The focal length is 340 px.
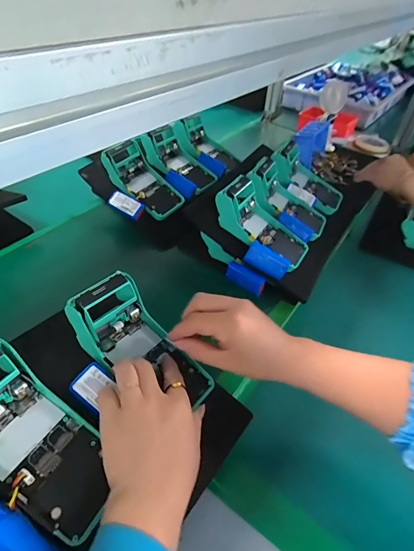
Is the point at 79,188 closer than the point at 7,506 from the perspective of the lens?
No

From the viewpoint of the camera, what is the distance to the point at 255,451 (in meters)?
0.39

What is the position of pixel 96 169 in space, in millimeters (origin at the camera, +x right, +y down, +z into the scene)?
(-224, -215, 689)

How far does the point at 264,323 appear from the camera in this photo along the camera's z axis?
1.103 feet

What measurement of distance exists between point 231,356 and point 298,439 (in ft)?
0.50

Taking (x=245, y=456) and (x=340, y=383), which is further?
(x=245, y=456)

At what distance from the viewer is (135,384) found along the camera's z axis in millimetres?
304

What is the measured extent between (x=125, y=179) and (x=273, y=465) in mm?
567

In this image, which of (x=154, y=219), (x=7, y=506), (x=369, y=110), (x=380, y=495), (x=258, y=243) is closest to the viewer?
(x=7, y=506)

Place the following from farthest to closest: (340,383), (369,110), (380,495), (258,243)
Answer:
1. (369,110)
2. (258,243)
3. (380,495)
4. (340,383)

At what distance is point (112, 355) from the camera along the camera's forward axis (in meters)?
0.36

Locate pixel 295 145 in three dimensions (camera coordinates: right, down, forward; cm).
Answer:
(18.0, -26.7, 69.4)

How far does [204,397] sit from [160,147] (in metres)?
0.54

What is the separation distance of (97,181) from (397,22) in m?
0.91

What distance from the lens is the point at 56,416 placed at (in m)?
0.32

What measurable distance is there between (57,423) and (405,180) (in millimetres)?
690

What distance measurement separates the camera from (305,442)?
38.9cm

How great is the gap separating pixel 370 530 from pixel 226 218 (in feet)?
1.41

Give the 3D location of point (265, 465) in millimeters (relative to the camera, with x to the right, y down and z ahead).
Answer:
(65, 212, 378)

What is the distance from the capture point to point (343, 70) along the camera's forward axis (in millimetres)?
1480

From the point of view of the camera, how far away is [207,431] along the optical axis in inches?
14.13

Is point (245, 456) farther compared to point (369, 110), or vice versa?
point (369, 110)

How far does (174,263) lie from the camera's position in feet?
2.40
